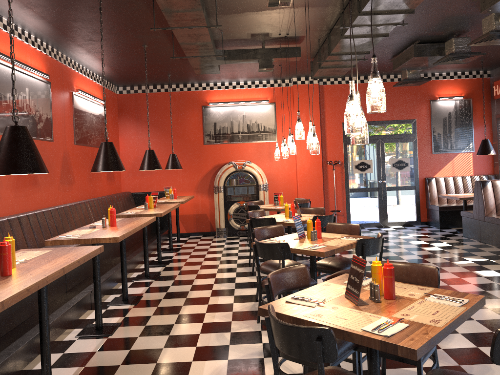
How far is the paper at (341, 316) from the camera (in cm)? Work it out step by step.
Edges: (302, 315), (381, 317)
Physical size ≈ 42.4 cm
Size in the image = √((381 - 302)² + (317 - 315)²) = 79 px
Focal length ≈ 430 px
Distance = focal length × physical size / size in the image = 430 × 42.4 / 79 = 230.8 cm
